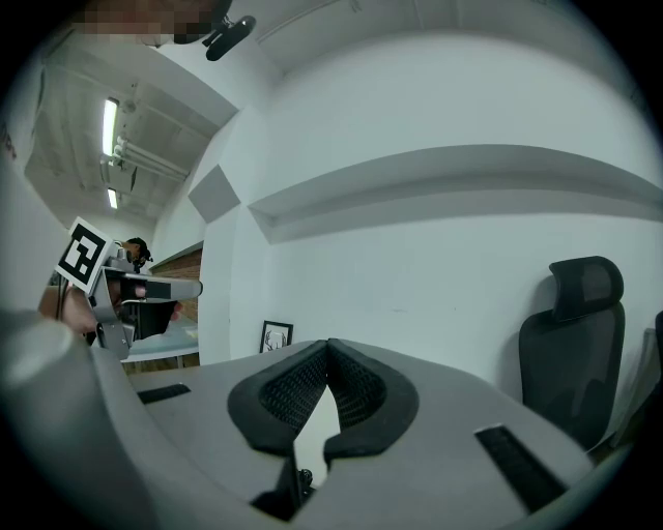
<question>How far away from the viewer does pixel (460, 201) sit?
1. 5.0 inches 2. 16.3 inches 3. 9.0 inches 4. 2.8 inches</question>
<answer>2.</answer>
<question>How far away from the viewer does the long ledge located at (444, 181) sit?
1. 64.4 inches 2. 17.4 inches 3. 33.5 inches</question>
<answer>2.</answer>
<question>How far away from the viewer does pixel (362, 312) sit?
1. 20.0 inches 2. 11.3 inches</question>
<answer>1.</answer>
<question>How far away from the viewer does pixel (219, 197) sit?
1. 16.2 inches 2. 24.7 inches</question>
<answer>2.</answer>
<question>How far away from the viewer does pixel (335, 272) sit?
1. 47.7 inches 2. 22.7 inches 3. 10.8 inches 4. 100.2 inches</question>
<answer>2.</answer>
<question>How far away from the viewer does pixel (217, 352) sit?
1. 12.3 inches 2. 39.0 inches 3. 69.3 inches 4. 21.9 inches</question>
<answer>4.</answer>
